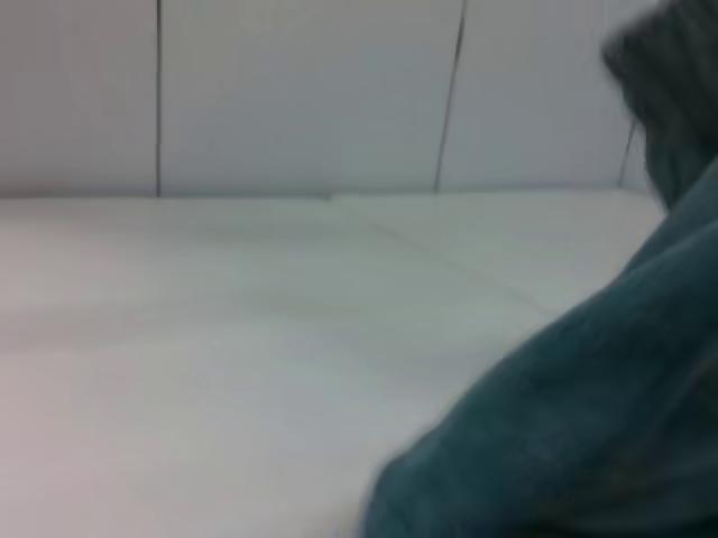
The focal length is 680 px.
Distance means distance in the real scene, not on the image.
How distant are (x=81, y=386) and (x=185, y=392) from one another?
5.3cm

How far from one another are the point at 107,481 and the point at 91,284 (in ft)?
0.792

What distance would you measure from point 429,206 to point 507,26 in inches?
10.48

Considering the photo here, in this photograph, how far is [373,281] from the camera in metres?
0.576

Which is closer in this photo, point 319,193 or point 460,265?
point 460,265

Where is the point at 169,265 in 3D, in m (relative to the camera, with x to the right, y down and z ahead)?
(-0.160, -0.004, 0.555)

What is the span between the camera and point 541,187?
1.072 metres

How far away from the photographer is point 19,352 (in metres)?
0.383

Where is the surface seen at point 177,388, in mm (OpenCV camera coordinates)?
(-101, 63, 365)

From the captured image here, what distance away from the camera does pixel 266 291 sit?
522 mm

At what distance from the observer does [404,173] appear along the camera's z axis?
3.049 feet

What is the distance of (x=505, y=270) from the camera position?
0.653 m

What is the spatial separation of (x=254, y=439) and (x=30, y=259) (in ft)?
0.990

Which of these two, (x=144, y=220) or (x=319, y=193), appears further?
(x=319, y=193)

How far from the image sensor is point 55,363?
1.232 ft

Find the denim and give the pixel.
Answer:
(583, 426)

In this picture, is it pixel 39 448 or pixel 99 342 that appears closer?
pixel 39 448

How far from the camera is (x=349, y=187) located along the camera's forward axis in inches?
35.24
